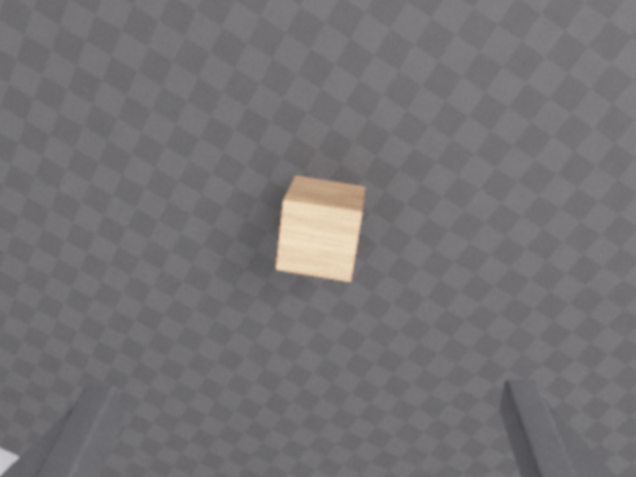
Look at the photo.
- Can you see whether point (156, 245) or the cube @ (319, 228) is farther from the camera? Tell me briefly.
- That's point (156, 245).
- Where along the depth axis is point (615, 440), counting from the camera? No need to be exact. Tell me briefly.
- Roughly 0.31 meters.
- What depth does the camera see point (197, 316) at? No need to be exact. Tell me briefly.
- It's roughly 0.31 meters from the lens.
